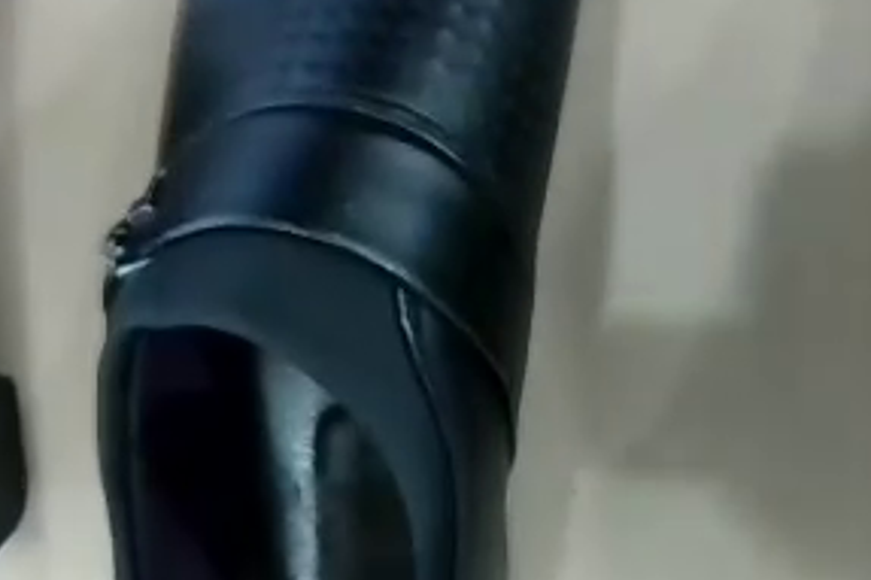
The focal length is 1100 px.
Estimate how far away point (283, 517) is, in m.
0.196
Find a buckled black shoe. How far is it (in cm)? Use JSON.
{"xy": [323, 283], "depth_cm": 15.6}
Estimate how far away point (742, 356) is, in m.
0.238
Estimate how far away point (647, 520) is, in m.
0.252
